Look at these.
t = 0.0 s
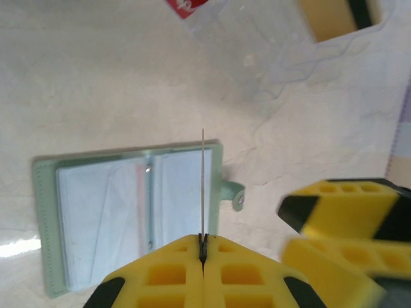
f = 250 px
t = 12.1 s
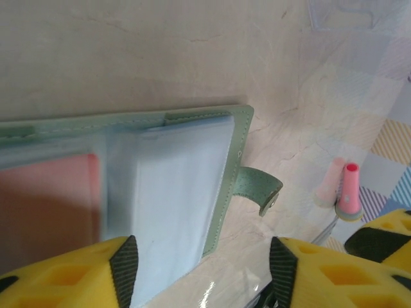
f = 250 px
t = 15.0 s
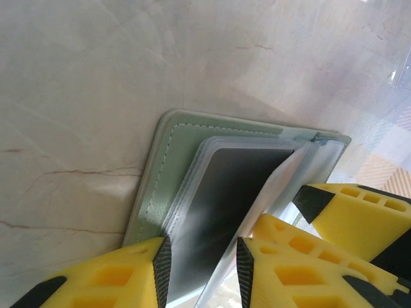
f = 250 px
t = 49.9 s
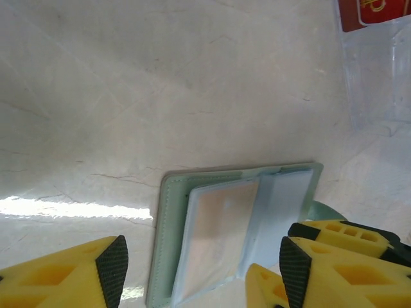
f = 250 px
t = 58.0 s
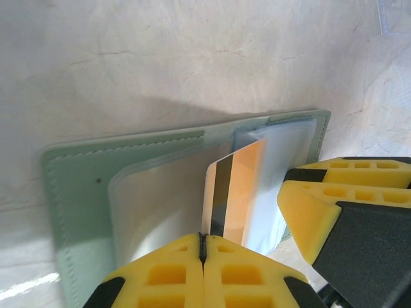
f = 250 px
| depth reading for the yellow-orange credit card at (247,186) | 13 cm |
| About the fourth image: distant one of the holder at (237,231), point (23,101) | the holder at (237,231) |
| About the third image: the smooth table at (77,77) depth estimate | 5 cm |
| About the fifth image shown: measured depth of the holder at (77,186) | 8 cm |
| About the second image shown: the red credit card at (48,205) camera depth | 8 cm |
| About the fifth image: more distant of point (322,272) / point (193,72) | point (322,272) |
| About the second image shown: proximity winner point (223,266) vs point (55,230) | point (55,230) |
